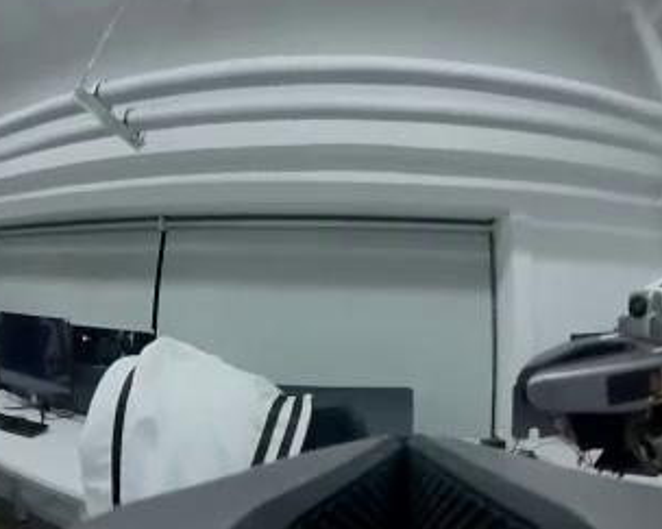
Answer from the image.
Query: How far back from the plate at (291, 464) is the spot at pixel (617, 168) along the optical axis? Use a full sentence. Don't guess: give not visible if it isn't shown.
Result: not visible
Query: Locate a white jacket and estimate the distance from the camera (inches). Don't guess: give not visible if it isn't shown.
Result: (184, 421), 11.3 inches
